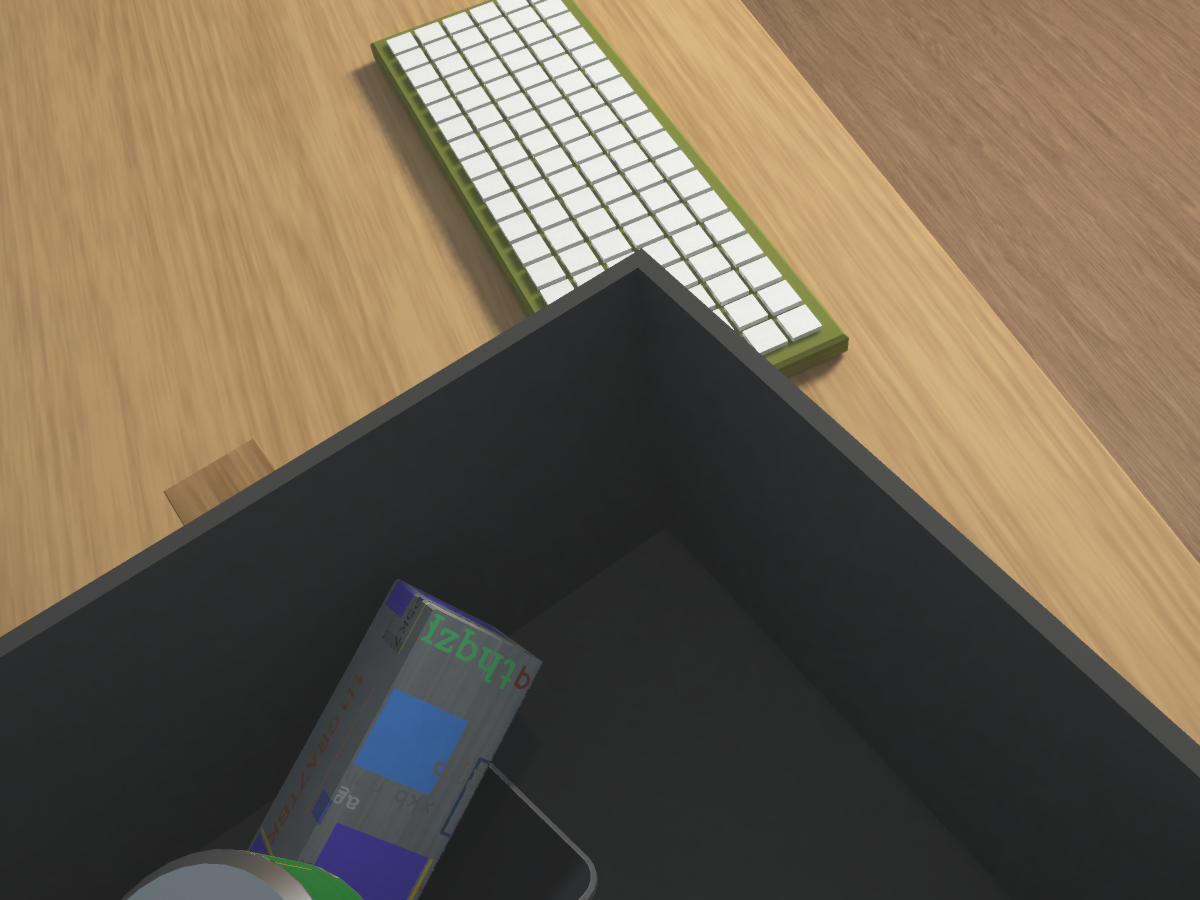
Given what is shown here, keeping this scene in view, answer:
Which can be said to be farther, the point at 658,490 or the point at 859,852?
the point at 658,490

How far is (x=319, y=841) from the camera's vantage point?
352mm

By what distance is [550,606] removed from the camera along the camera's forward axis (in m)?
0.50

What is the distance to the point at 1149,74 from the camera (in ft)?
6.26

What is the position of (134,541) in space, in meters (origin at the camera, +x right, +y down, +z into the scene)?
(-0.222, 0.044, 0.552)

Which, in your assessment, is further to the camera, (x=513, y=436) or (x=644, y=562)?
(x=644, y=562)

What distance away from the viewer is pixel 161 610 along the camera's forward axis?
35.4 centimetres

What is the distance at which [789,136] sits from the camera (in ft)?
2.19

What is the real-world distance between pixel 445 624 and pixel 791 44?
6.216 feet

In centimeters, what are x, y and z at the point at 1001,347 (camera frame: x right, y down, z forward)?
(19.6, -5.0, 56.4)

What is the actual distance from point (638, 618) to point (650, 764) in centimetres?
6.5

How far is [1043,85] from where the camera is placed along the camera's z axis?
1.92 metres

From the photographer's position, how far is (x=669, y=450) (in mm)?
461

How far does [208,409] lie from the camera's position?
1.949 feet

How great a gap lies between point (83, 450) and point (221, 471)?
0.395ft

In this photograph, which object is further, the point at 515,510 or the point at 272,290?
the point at 272,290

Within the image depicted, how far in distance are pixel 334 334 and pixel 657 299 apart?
0.28 m

